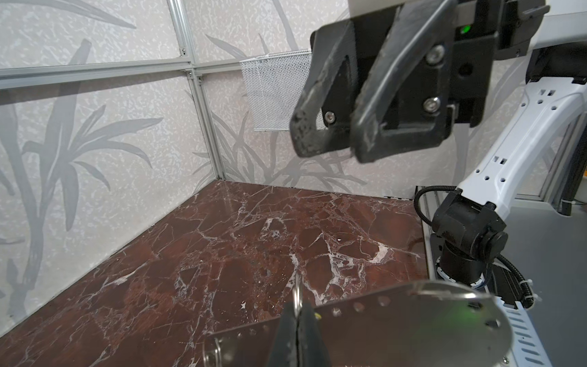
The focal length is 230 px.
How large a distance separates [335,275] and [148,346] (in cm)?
33.4

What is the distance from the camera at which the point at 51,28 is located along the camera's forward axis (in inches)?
19.18

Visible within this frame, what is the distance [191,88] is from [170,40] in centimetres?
13.9

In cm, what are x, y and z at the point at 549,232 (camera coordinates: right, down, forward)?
(54.6, 9.6, 47.6)

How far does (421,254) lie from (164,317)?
0.51 meters

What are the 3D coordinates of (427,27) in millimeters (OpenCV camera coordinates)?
(55, -59, 92)

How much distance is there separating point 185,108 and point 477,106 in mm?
842

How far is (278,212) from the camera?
0.66 metres

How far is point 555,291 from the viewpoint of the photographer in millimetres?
370

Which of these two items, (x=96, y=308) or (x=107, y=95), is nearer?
(x=96, y=308)

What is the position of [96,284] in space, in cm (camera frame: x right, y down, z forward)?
(-42.0, 20.2, 50.4)

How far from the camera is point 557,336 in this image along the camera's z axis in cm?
31.7

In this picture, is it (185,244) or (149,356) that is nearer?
(149,356)

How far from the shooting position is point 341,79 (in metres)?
0.13

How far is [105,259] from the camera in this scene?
1.944 feet

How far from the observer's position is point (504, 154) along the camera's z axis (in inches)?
12.94

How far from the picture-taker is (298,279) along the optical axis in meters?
0.42

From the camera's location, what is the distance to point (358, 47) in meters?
0.13

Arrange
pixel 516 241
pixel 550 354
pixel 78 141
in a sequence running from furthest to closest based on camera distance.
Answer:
1. pixel 78 141
2. pixel 516 241
3. pixel 550 354

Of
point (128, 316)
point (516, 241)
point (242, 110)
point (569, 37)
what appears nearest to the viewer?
point (569, 37)

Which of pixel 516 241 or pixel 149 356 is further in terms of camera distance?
pixel 516 241

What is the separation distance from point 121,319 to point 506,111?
3.006ft

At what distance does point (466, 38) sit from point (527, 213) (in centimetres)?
64.0
